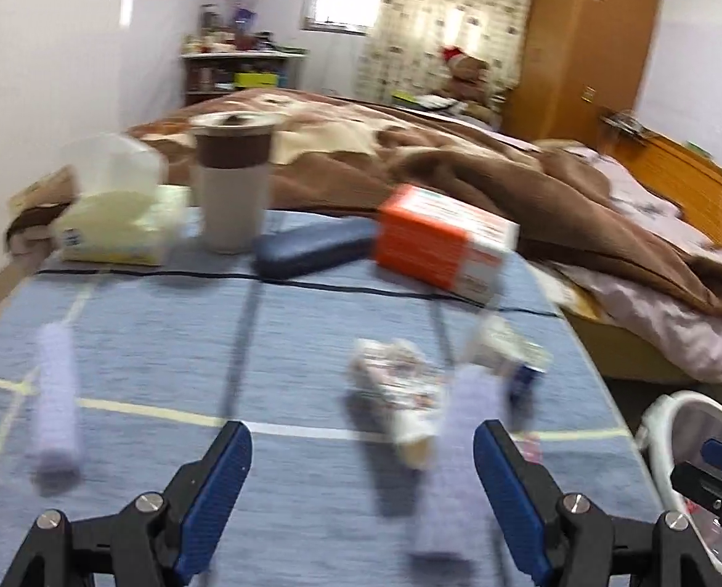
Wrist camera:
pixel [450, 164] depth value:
73.1 cm
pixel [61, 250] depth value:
30.9 cm
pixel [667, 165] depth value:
126.4 cm
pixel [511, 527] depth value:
7.2 cm
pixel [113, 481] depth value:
16.3 cm
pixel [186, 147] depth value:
67.2 cm
